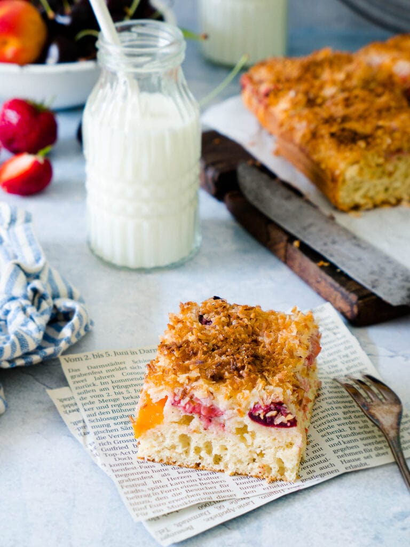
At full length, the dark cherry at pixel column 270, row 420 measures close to 21 mm.
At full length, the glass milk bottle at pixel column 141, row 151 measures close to 138 mm.
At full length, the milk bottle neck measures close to 47 mm.
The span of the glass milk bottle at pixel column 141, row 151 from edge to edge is 63 mm.
